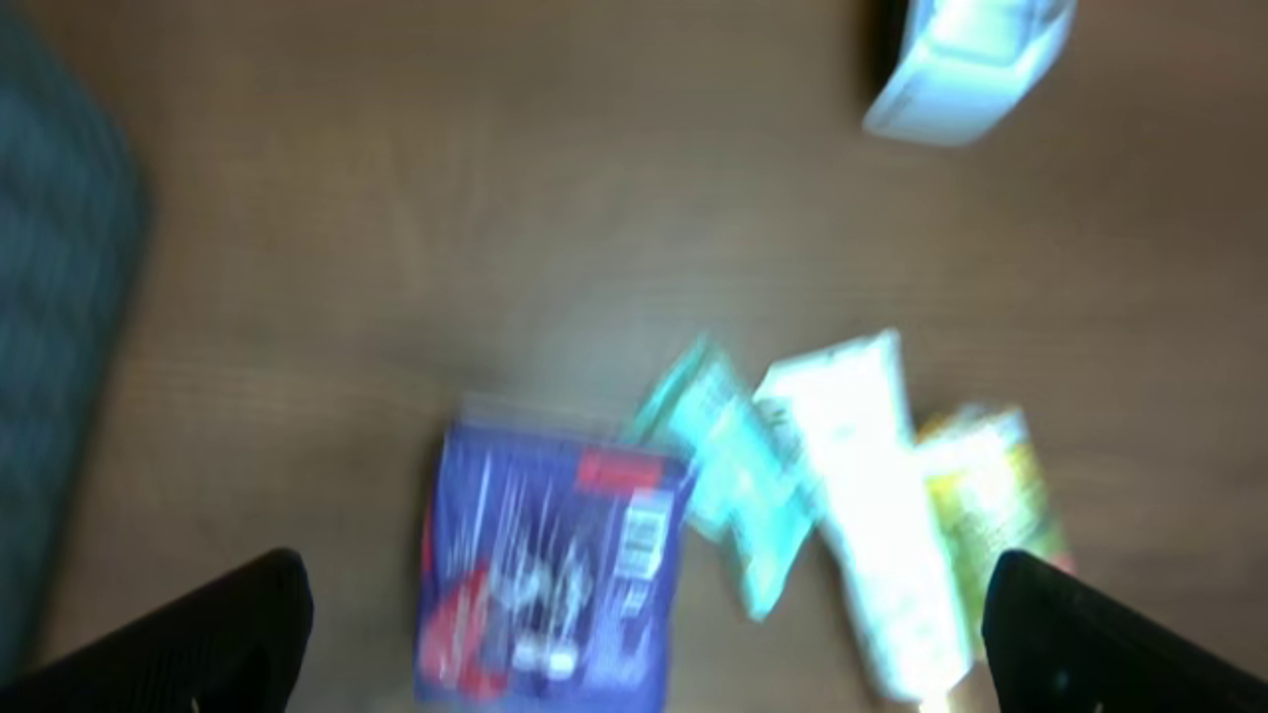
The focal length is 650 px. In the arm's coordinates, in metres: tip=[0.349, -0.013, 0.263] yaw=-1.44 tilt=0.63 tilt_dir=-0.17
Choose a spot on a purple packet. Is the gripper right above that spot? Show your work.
Purple packet: at (551, 527)
Where the gripper would land: (537, 494)
Error right in the image ~ 0.007 m
Error up in the image ~ -0.015 m
Image right, in the arm's axes = (cos(yaw), sin(yaw)) = (cos(-1.44), sin(-1.44)) = (0.130, -0.991)
Image up, in the arm's axes = (-sin(yaw), cos(yaw)) = (0.991, 0.130)
Move = error right * image right + error up * image up = 0.007 * (0.130, -0.991) + (-0.015) * (0.991, 0.130) = (-0.014, -0.009) m
Goal = tip + move = (0.349, -0.013) + (-0.014, -0.009) = (0.335, -0.022) m
Distance to move = sqrt((-0.014)**2 + (-0.009)**2) = 0.017 m
Lined up (within 0.02 m)? 0.017 < 0.02, so yes
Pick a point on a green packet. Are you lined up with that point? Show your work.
Green packet: at (698, 416)
Where the gripper would land: (537, 494)
Error right in the image ~ 0.091 m
Error up in the image ~ 0.039 m
Image right, in the arm's axes = (cos(yaw), sin(yaw)) = (cos(-1.44), sin(-1.44)) = (0.130, -0.991)
Image up, in the arm's axes = (-sin(yaw), cos(yaw)) = (0.991, 0.130)
Move = error right * image right + error up * image up = 0.091 * (0.130, -0.991) + 0.039 * (0.991, 0.130) = (0.050, -0.085) m
Goal = tip + move = (0.349, -0.013) + (0.050, -0.085) = (0.399, -0.098) m
Distance to move = sqrt(0.050**2 + (-0.085)**2) = 0.099 m
Lined up (within 0.02 m)? 0.099 >= 0.02, so no
